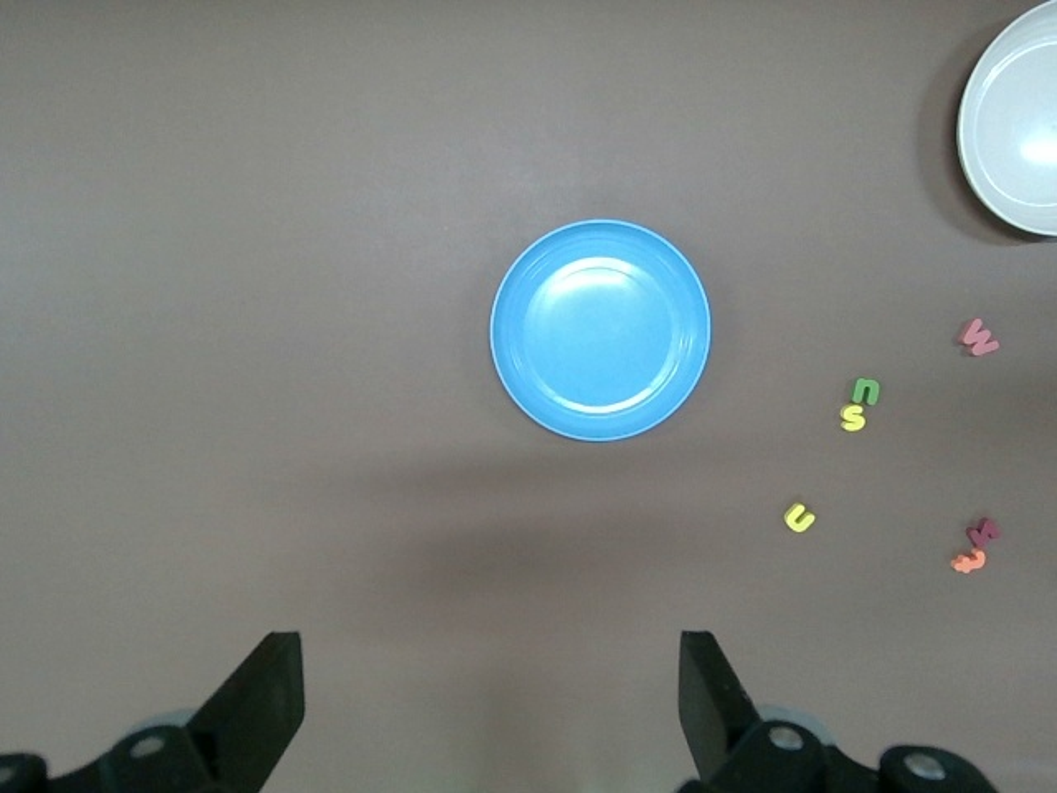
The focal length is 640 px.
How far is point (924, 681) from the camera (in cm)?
65.5
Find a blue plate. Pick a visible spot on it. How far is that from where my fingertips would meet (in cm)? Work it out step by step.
Where the fingertips would meet: pixel (493, 645), depth ≈ 16.4 cm
Blue plate: pixel (600, 313), depth ≈ 58.9 cm
Forward = object depth − fingertip depth = 58.9 − 16.4 = 42.5 cm
Right of the fingertips ≈ 7.2 cm
Down from the fingertips ≈ -14.6 cm
Total distance = √(forward² + right² + down²) = √(42.5² + 7.2² + (-14.6)²) = 45.5 cm
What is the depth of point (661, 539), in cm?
62.9
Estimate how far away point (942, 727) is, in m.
0.663
